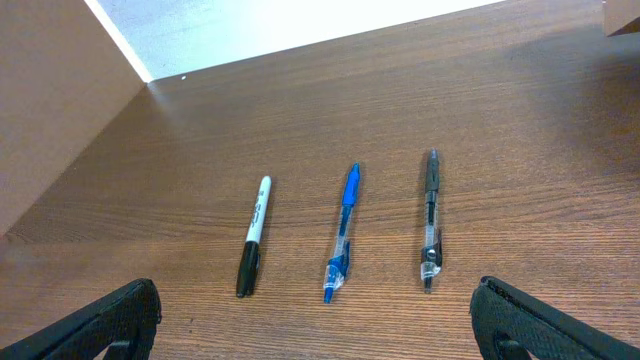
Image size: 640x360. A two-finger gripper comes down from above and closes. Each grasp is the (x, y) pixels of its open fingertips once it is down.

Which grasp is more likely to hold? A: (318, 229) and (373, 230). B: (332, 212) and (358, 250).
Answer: A

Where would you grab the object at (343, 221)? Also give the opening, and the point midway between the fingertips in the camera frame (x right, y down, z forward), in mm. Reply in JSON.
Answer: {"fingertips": [[329, 225], [363, 225]], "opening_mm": 31, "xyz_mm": [21, 39, 283]}

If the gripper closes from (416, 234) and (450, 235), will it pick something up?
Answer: Yes

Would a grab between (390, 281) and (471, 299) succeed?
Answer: No

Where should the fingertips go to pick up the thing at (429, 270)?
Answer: [[404, 200], [460, 201]]

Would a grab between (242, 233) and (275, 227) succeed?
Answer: Yes

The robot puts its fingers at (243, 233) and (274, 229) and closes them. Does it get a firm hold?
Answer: Yes

